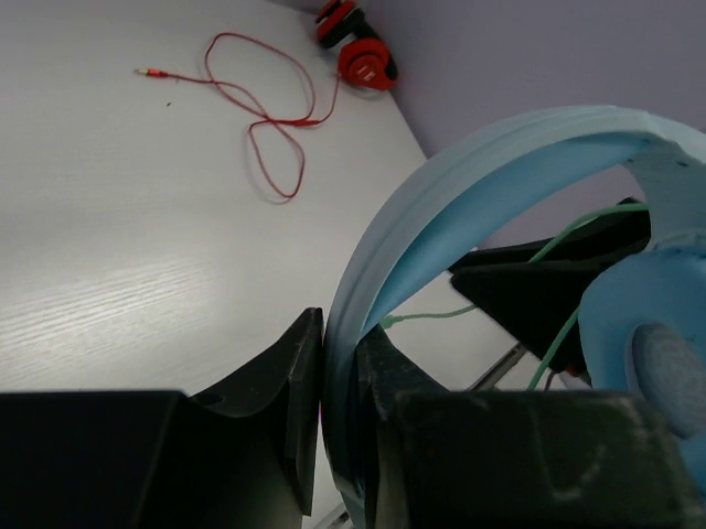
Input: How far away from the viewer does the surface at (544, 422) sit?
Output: It's about 0.032 m away.
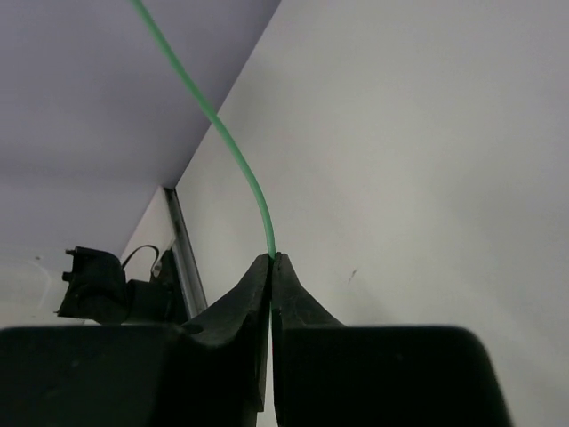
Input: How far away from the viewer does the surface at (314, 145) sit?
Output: It's about 0.371 m away.
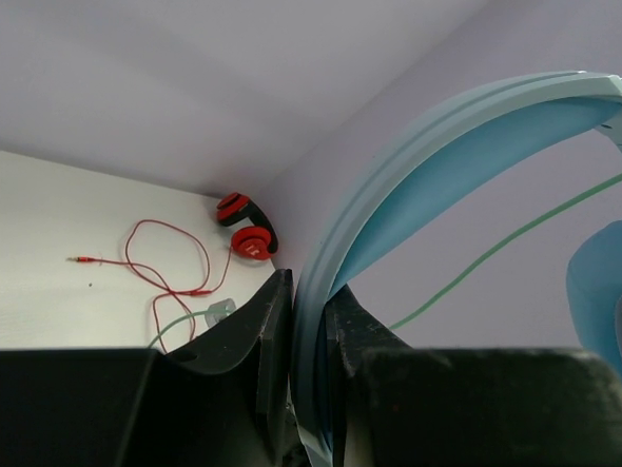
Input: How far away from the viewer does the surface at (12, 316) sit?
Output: It's about 0.494 m away.
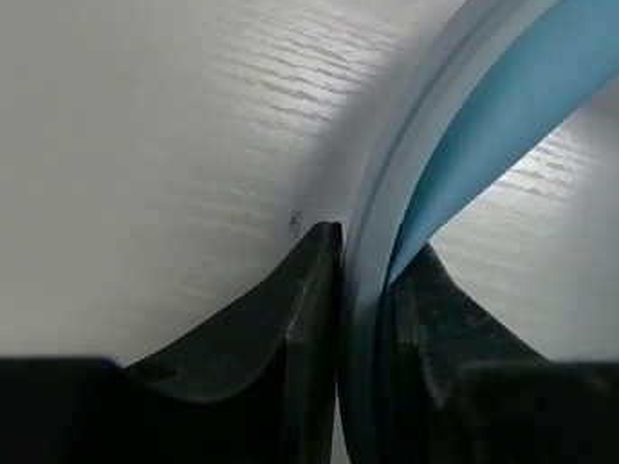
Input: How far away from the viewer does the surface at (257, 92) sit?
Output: It's about 0.163 m away.
